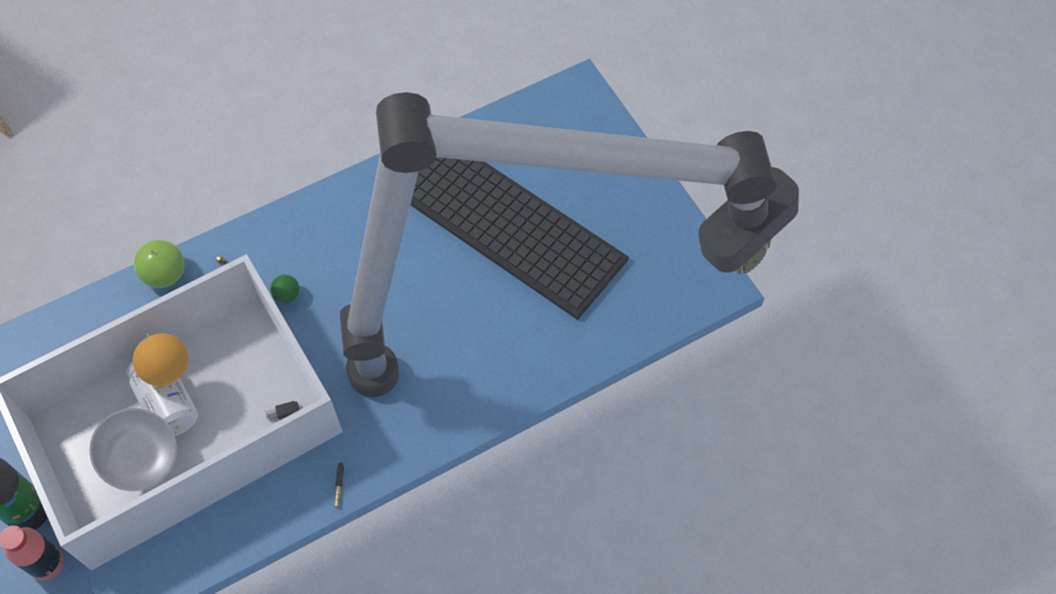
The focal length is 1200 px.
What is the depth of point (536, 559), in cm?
241.0
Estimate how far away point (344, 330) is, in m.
1.603
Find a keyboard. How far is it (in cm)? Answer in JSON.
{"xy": [518, 232], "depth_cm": 184.0}
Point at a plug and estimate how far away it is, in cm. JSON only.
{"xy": [283, 410], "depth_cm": 170.8}
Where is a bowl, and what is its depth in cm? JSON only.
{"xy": [133, 450], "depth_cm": 163.5}
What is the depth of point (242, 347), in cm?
176.5
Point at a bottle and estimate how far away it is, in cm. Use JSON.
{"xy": [31, 552], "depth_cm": 153.4}
